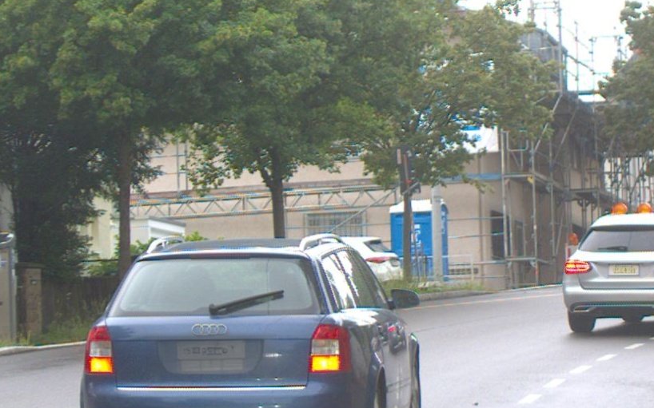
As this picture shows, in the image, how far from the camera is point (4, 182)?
134 feet

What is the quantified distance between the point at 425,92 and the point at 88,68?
14.1 metres

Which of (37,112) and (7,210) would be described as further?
(7,210)

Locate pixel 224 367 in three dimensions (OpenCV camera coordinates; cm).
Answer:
(-55, 89, 1486)

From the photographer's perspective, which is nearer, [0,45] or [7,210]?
[0,45]

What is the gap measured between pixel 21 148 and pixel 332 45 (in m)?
4.98

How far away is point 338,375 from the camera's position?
1498 cm

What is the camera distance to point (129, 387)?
15.0m

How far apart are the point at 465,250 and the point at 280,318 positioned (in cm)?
4713

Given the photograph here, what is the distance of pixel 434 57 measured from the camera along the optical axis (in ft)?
155

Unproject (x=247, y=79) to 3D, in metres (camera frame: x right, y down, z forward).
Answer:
(-1.15, -1.78, 39.42)

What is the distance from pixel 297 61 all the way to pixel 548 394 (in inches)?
687

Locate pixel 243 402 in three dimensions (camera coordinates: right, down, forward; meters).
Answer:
(-0.45, 1.06, 14.74)

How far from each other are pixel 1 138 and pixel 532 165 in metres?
28.1

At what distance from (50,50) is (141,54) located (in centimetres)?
130

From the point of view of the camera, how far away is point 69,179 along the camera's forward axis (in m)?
41.8

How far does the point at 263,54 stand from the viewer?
39568 millimetres

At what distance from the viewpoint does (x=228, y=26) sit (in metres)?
39.1

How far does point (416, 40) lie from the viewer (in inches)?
1868

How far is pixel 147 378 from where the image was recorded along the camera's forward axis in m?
14.9
